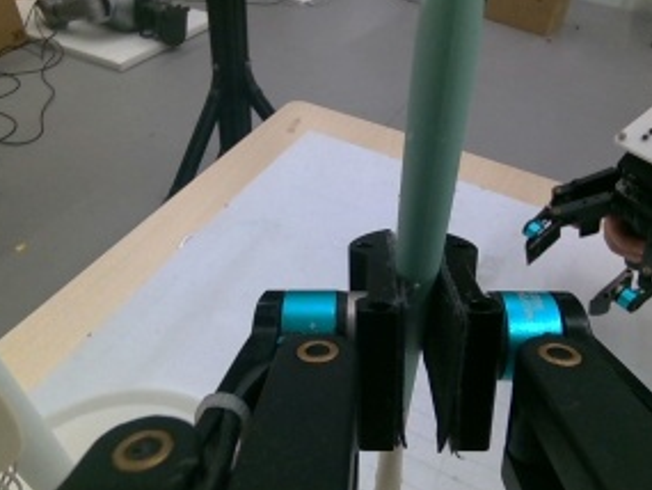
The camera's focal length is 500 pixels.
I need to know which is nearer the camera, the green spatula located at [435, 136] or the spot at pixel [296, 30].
green spatula located at [435, 136]
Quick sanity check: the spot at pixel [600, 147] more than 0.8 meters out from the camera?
Yes
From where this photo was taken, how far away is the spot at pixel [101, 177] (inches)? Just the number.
63
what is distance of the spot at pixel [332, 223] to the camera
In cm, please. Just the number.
56
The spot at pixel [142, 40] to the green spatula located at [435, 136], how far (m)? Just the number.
2.47
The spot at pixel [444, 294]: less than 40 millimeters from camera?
No
